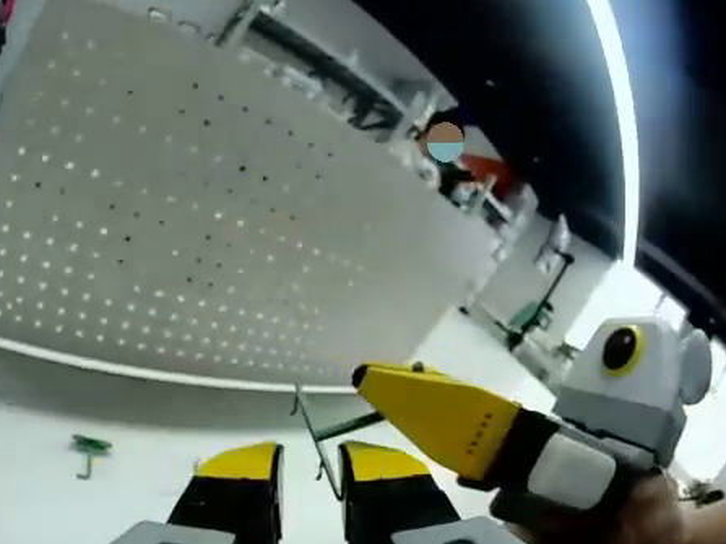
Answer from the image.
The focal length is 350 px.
Using depth, how far is the point at [146, 319] from the point at [562, 127]?
roughly 3.90 m
Using depth, how far is the point at [192, 260] from the point at [476, 260]?
roughly 0.49 m
Using depth, how far is the point at [483, 174] from the point at [387, 73]?
roughly 1.96 m
the depth at the point at [476, 260]?
roughly 0.62 m
